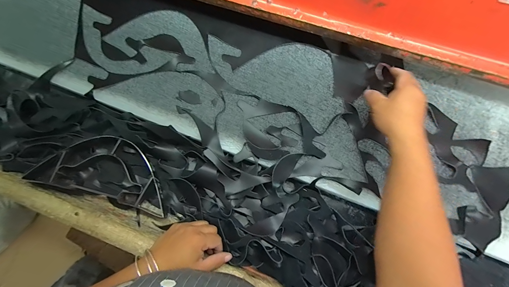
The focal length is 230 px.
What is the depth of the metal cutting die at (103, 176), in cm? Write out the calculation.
Endpoints: (23, 175), (166, 215)
Real size ≈ 28.3 cm
Size in pixels = √((166 - 23)² + (215 - 175)²) = 148 px
Distance from the camera = focal length × real size / size in pixels = 230 × 28.3 / 148 = 44.0 cm
